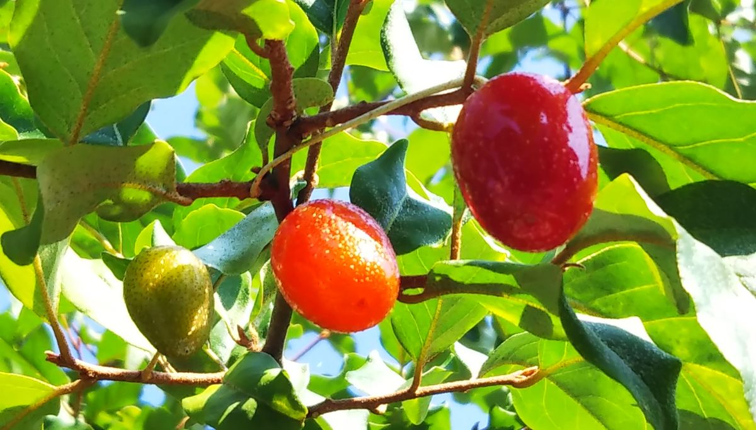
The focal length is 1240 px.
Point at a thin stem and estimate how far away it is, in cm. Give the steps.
Location: (426, 391)
Endpoints: (310, 410), (544, 376)
Size in pixels = √((544 − 310)² + (410 − 376)²) = 236 px
Real size ≈ 3.2 cm
Depth = focal length × real size ÷ size in pixels = 1240 × 3.2 ÷ 236 = 16.8 cm
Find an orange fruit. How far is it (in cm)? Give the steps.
Location: (336, 266)
Endpoints: (292, 211), (379, 320)
Size in pixels = √((379 − 292)² + (320 − 211)²) = 139 px
Real size ≈ 1.6 cm
Depth = focal length × real size ÷ size in pixels = 1240 × 1.6 ÷ 139 = 14.3 cm
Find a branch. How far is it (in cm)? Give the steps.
Location: (280, 176)
Endpoints: (278, 359), (280, 42)
Size in pixels = √((280 − 278)² + (359 − 42)²) = 317 px
Real size ≈ 3.7 cm
Depth = focal length × real size ÷ size in pixels = 1240 × 3.7 ÷ 317 = 14.5 cm
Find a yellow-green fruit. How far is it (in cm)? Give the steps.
Location: (169, 299)
Endpoints: (154, 248), (188, 355)
Size in pixels = √((188 − 154)² + (355 − 248)²) = 112 px
Real size ≈ 1.4 cm
Depth = focal length × real size ÷ size in pixels = 1240 × 1.4 ÷ 112 = 15.5 cm
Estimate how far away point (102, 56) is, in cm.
14.2
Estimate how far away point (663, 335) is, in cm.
16.0
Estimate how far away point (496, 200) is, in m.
0.123
